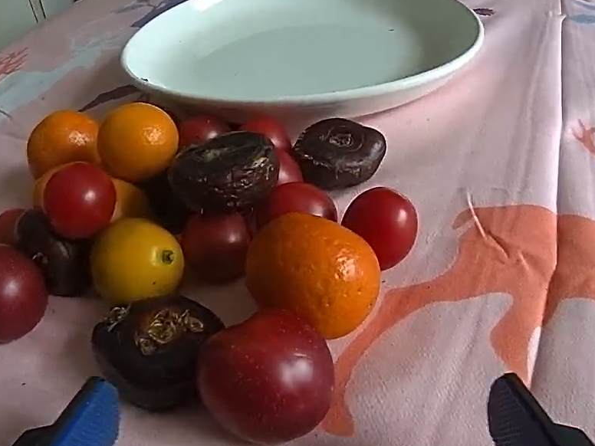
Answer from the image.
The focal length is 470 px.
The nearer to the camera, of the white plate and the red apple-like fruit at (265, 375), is the red apple-like fruit.
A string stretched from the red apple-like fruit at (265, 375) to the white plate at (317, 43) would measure 12 inches.
